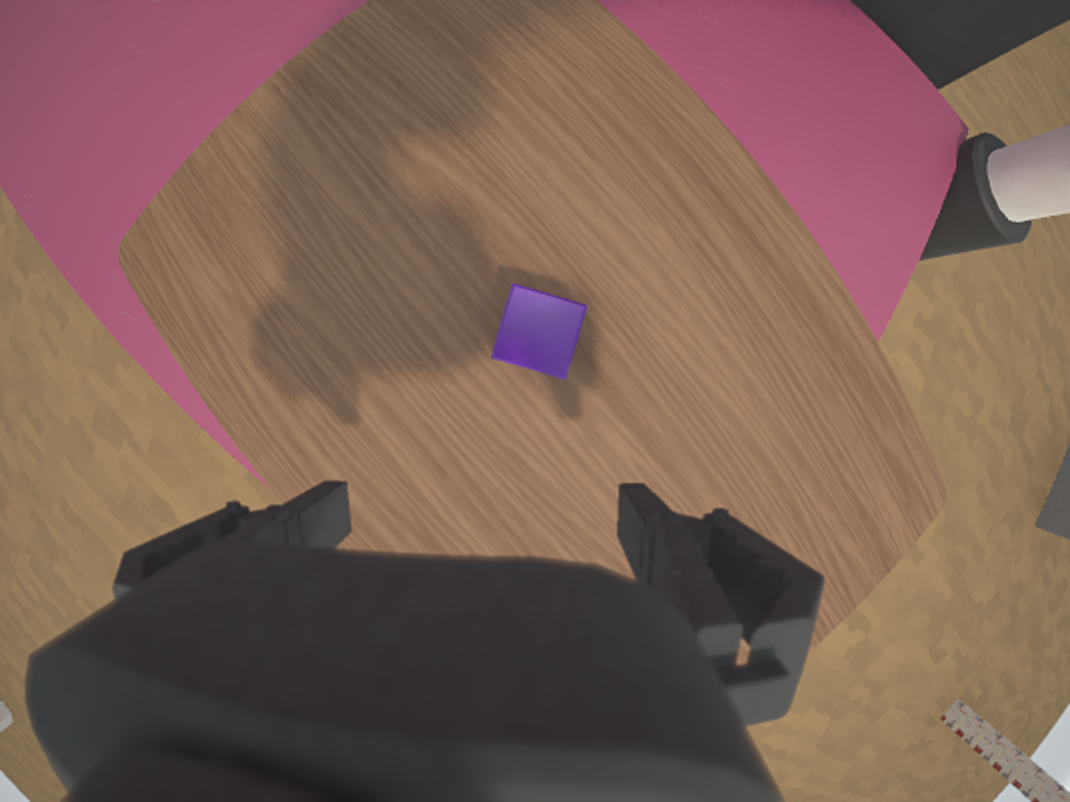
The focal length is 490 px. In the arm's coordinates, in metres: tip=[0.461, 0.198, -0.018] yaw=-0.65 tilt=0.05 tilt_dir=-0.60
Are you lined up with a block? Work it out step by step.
Block: at (539, 331)
Spot straight below the gripper: (489, 461)
Gap right in the image ≈ 0.024 m
Gap up in the image ≈ 0.063 m
Image right, in the arm's axes = (cos(yaw), sin(yaw)) = (cos(-0.65), sin(-0.65)) = (0.796, -0.605)
Image up, in the arm's axes = (-sin(yaw), cos(yaw)) = (0.605, 0.796)
Move = gap right × image right + gap up × image up = 0.024 × (0.796, -0.605) + 0.063 × (0.605, 0.796) = (0.057, 0.036) m
Goal = tip + move = (0.461, 0.198) + (0.057, 0.036) = (0.518, 0.234) m
Distance to move = √(0.057² + 0.036²) = 0.067 m
Lined up (within 0.02 m)? 0.067 ≥ 0.02, so no
